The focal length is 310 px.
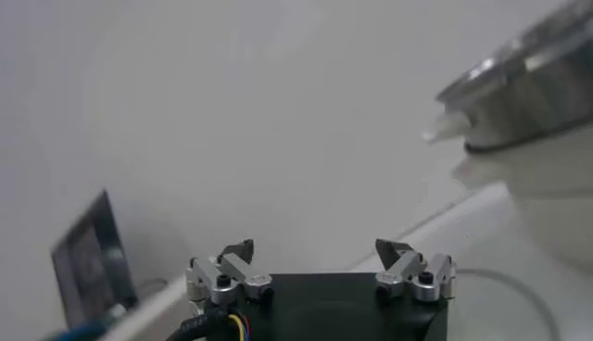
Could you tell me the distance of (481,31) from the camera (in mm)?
589

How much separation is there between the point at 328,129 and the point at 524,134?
449 mm

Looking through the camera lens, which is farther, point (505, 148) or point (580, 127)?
point (505, 148)

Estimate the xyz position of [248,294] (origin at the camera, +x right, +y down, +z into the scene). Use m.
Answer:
(-0.024, 0.058, 0.150)

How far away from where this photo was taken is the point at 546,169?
0.259 metres

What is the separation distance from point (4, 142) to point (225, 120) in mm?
667

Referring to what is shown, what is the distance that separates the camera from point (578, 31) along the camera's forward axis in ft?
0.670

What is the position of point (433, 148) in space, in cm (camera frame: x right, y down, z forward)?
(29.0, -5.7, 64.8)

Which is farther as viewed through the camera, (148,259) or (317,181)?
(148,259)

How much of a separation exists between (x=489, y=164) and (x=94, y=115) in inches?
34.46

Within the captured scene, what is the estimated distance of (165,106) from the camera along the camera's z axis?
74.5cm

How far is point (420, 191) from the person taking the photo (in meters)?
0.665

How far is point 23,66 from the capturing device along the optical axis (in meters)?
0.798

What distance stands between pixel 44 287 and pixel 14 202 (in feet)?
0.862

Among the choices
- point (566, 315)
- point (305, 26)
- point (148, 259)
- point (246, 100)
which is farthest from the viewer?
point (148, 259)

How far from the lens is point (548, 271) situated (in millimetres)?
326

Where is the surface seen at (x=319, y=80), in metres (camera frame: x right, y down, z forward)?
(0.049, -0.209, 0.669)

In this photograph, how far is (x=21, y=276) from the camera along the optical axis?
0.892m

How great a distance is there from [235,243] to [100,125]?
1.531ft

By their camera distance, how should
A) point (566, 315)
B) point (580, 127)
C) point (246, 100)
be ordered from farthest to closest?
point (246, 100) > point (566, 315) > point (580, 127)

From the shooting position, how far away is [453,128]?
0.314 m

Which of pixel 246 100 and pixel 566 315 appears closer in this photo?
pixel 566 315

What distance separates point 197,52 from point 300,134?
306 mm
